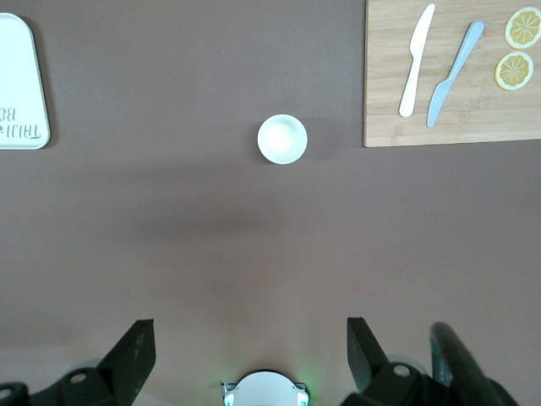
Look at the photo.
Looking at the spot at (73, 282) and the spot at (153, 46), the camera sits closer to the spot at (153, 46).
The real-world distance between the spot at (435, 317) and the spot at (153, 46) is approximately 74.9 cm.
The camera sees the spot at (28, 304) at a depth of 69.0 cm.
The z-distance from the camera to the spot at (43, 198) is 62.6 cm.
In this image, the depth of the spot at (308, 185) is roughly 60.8 cm.
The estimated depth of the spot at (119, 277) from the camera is 66.7 cm.
